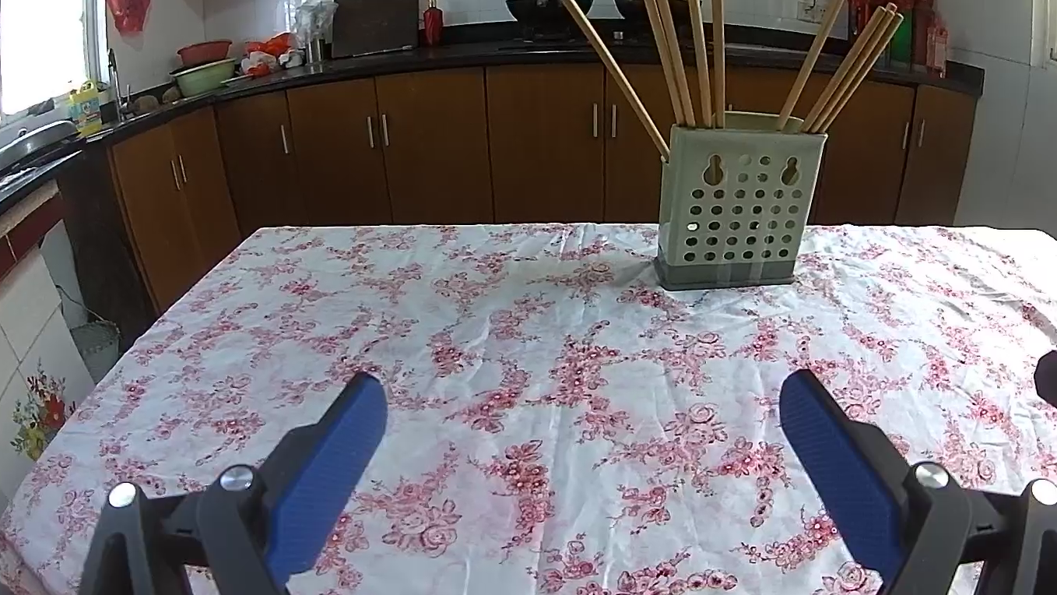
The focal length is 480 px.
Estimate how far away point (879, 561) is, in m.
0.058
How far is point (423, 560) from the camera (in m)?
0.184
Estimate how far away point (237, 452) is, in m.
0.222
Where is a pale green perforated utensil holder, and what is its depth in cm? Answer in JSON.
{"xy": [736, 184], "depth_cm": 37.2}
